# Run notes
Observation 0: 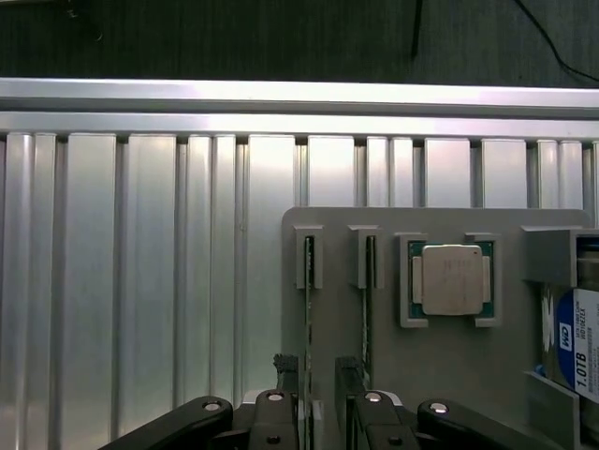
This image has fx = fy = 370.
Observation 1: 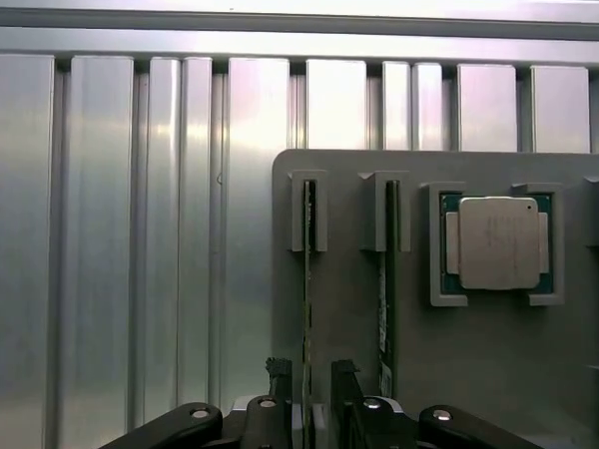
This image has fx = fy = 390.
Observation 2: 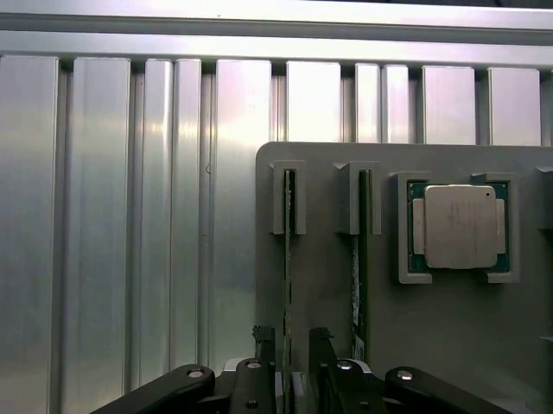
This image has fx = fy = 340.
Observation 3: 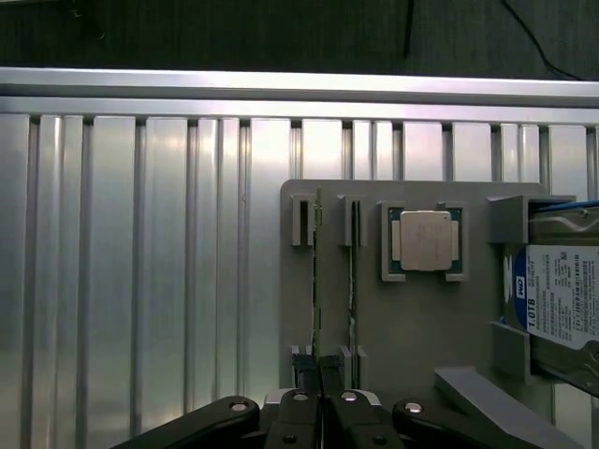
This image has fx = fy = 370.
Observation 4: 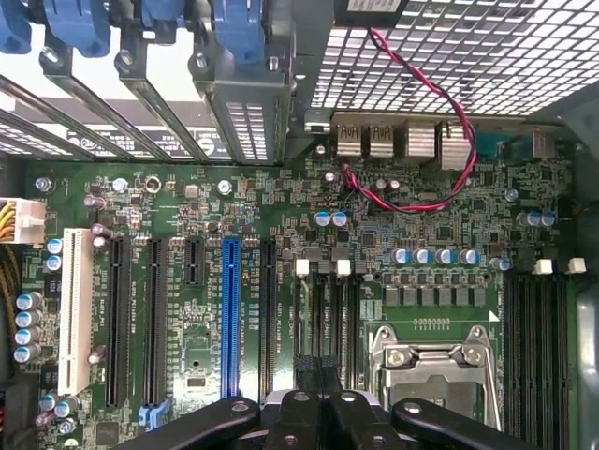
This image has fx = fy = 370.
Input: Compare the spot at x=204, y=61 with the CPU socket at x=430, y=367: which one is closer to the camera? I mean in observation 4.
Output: the spot at x=204, y=61
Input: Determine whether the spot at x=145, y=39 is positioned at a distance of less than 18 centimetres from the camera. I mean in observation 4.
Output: yep
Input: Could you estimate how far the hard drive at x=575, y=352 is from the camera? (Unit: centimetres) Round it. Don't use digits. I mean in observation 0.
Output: twenty-one centimetres
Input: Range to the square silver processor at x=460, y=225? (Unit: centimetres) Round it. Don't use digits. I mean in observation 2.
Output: seventeen centimetres
